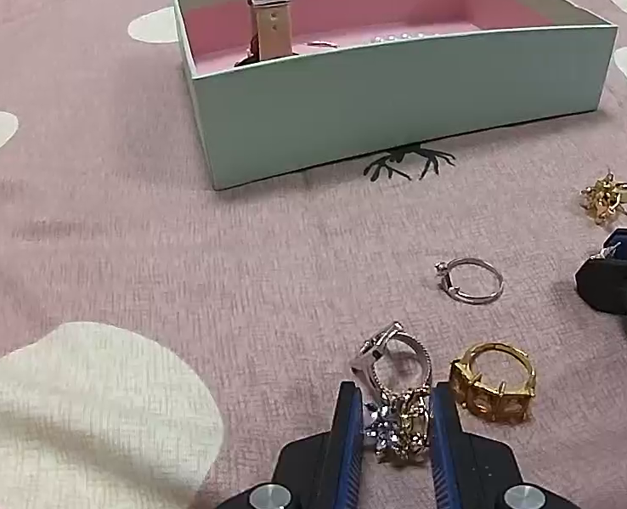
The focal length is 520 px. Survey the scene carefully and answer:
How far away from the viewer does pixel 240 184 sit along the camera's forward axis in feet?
0.659

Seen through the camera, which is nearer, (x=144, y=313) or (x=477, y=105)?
(x=144, y=313)

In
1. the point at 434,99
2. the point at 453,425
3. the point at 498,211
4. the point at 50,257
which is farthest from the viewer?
the point at 434,99

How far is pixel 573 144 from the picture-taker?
0.213 meters

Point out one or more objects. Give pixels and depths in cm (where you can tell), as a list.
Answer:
- sparkly flower brooch [400,429]: 11.7 cm
- silver ring [394,357]
- gold ring [494,382]
- mint box [394,102]: 20.0 cm
- watch [271,17]: 23.0 cm

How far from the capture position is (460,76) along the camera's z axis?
0.200 m

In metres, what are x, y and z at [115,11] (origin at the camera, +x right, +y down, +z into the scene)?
(-0.160, -0.187, 0.356)

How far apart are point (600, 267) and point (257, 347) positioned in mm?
104

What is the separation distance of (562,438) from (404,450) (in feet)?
0.128

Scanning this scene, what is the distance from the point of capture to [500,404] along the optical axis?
4.73 inches

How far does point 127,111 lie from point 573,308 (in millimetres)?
215

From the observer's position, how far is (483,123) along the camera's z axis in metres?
0.221

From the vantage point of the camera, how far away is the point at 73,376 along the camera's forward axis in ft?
0.389

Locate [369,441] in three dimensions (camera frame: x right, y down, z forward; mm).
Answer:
(12, 43, 116)

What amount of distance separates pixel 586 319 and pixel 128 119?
21.3cm

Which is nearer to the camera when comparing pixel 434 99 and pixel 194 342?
pixel 194 342

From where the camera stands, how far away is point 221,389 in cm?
12.4

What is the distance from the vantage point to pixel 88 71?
276 millimetres
